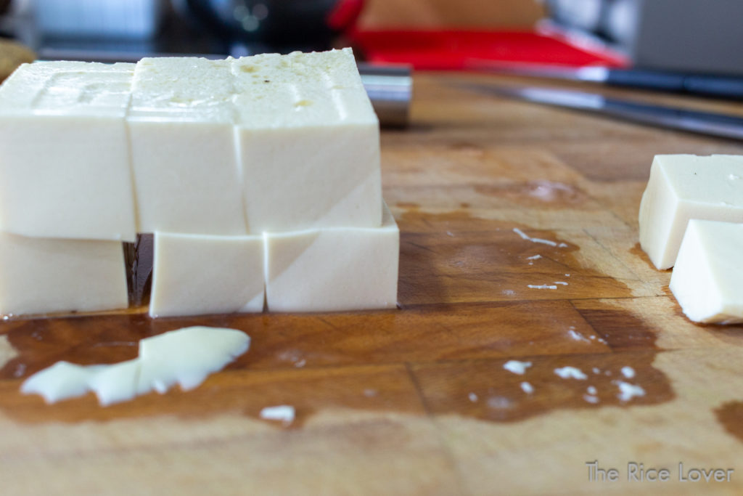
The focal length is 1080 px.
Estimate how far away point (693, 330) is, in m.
0.243
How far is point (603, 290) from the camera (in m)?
0.258
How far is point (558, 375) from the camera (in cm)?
22.7
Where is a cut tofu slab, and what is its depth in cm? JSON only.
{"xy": [144, 367], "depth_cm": 22.3}
